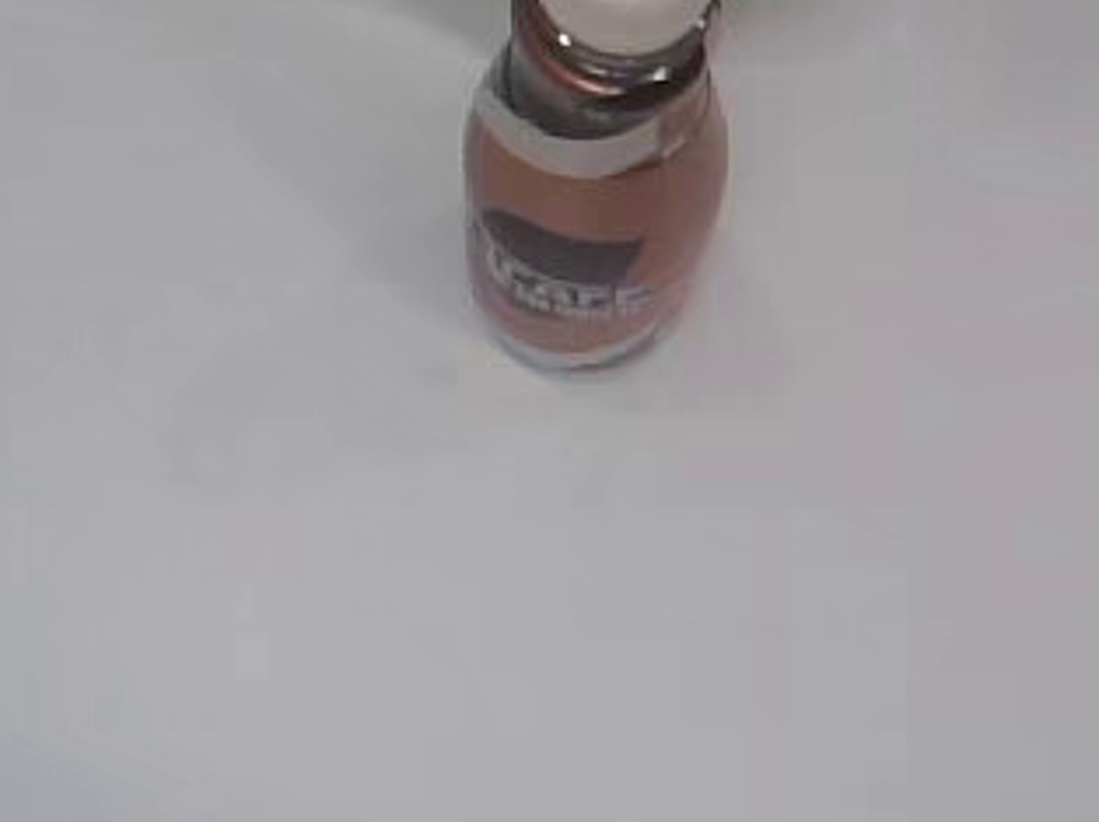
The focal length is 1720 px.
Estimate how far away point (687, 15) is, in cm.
29.3
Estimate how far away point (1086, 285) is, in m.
0.460
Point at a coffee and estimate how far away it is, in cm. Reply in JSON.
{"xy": [600, 134], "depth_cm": 32.5}
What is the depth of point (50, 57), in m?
0.439
